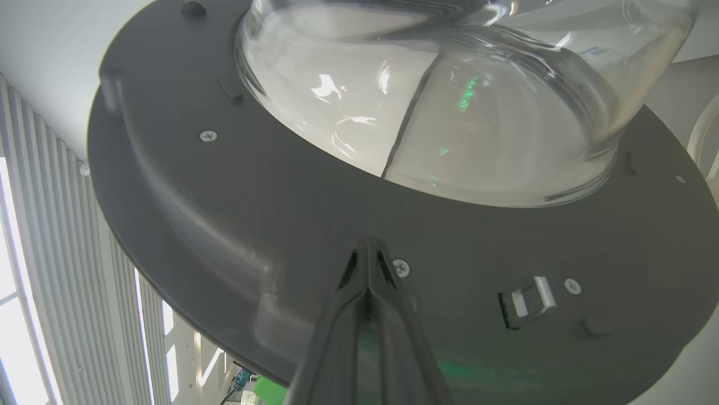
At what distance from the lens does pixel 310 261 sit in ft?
0.36
